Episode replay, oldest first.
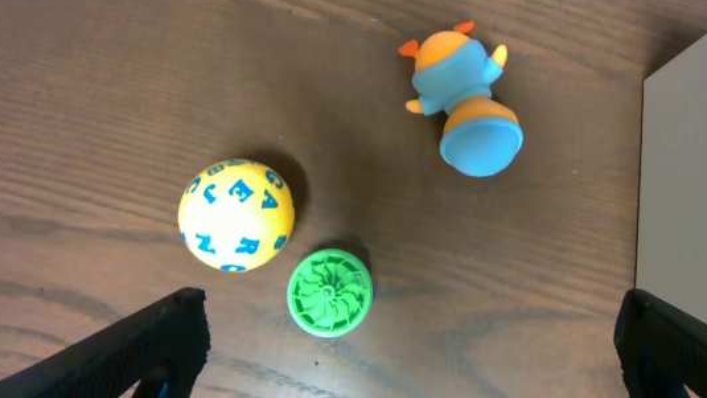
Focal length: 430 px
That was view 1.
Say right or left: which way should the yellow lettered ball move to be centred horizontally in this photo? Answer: Right
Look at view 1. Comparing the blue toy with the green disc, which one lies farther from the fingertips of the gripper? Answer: The blue toy
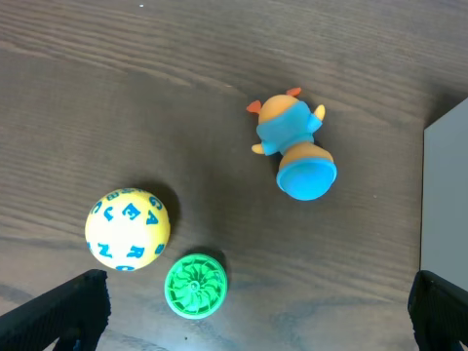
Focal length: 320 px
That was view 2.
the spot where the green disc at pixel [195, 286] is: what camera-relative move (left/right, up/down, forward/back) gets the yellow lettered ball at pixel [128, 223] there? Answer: Right by 4.6 centimeters, down by 5.5 centimeters and forward by 2.4 centimeters
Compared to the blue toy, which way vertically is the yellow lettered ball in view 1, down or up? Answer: Down
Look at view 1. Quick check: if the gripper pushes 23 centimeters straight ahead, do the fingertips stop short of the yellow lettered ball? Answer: No
